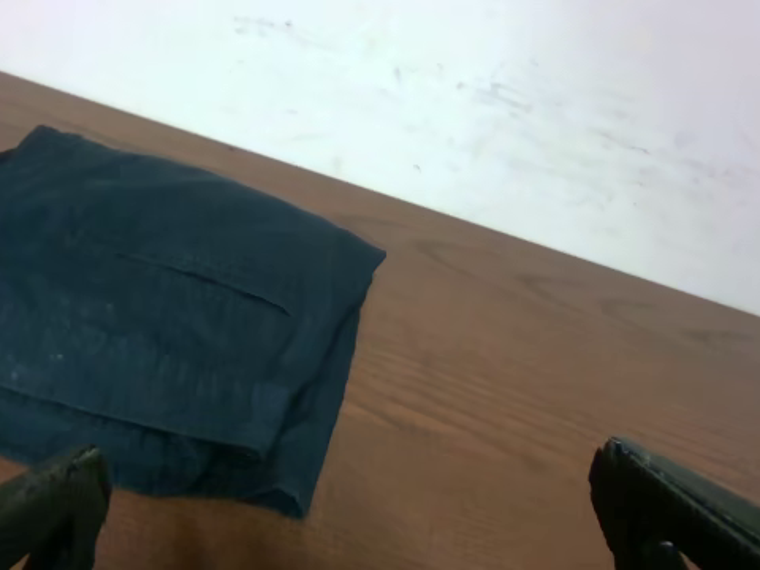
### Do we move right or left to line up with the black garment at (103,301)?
Left

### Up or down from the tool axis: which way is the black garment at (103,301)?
Down

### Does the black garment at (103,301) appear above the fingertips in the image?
Yes

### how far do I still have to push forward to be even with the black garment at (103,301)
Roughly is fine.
Roughly 17 cm

